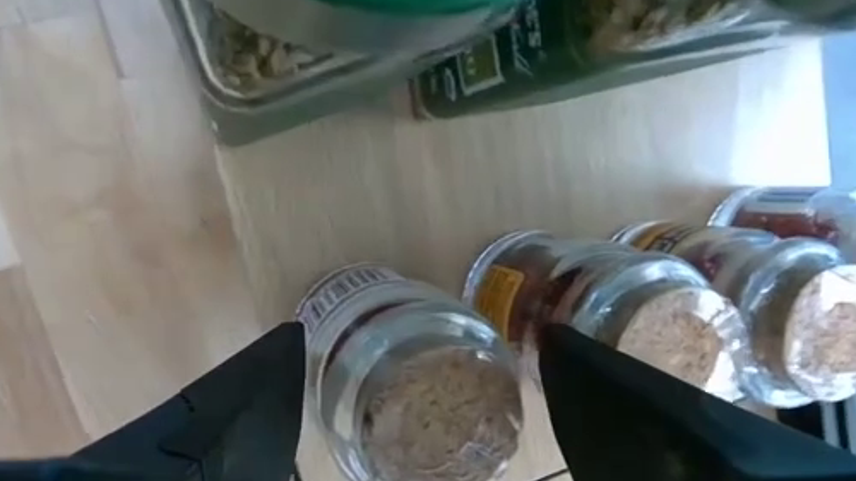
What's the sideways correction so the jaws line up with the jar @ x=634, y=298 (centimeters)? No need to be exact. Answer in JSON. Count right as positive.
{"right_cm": 4}
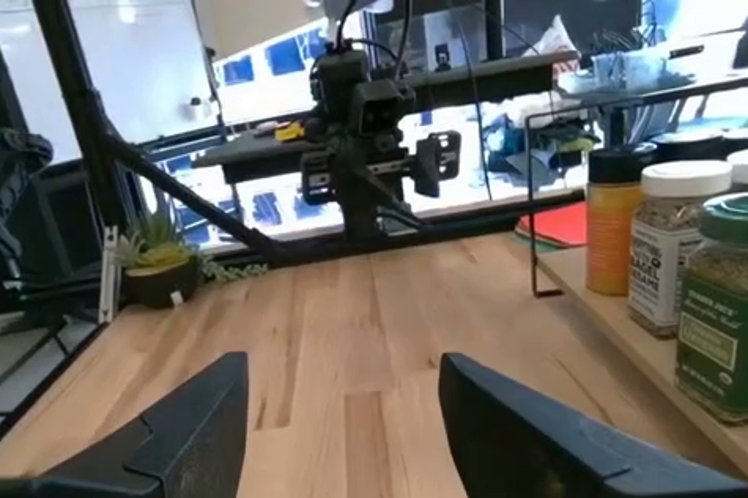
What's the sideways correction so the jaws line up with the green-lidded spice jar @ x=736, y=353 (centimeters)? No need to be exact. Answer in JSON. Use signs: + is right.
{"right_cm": 20}
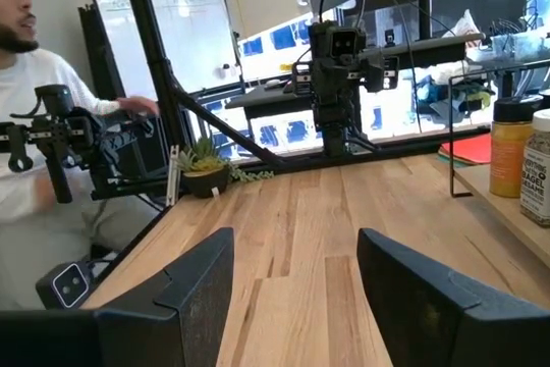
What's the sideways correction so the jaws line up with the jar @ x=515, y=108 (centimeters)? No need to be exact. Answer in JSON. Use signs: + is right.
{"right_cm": 26}
